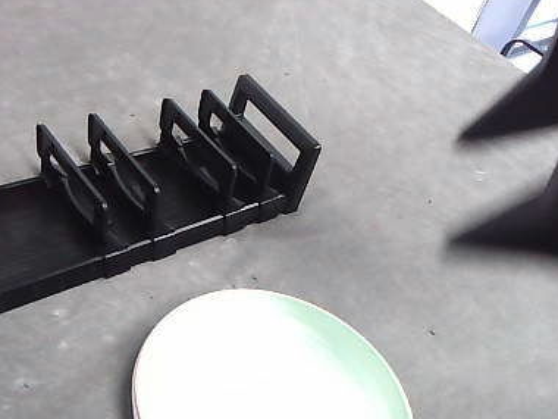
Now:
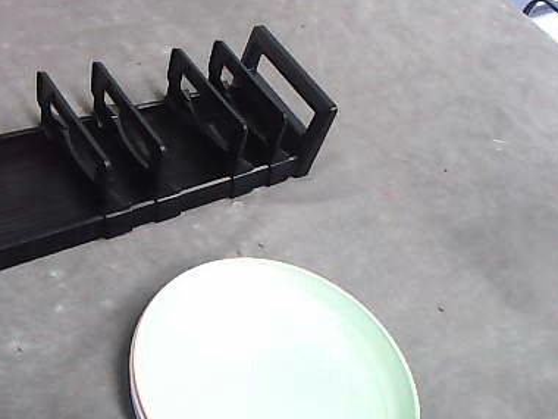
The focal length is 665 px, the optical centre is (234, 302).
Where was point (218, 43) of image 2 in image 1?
[205, 92]
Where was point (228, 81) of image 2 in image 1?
[217, 127]
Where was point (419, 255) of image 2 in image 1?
[408, 282]
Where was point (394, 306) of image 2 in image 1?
[386, 331]
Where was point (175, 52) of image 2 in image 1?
[166, 102]
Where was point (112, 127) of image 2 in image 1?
[108, 173]
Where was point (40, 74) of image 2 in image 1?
[39, 127]
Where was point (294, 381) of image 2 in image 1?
[292, 406]
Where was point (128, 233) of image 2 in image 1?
[127, 271]
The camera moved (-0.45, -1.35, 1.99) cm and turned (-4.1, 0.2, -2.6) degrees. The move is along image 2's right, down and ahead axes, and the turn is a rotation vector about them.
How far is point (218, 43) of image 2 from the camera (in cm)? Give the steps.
Same point in image 1: (205, 92)
Lens distortion: small
Corrected for the turn = (205, 92) rotated by (4.1, -0.2, 2.6) degrees = (213, 37)
Parallax in y = 37 − 43 = -6 px, too small to triangulate
Estimated depth ≈ 59.4 cm
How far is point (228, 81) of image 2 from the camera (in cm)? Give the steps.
Same point in image 1: (217, 127)
Lens distortion: small
Corrected for the turn = (217, 127) rotated by (4.1, -0.2, 2.6) degrees = (224, 74)
Parallax in y = 74 − 81 = -7 px, too small to triangulate
Estimated depth ≈ 63.6 cm
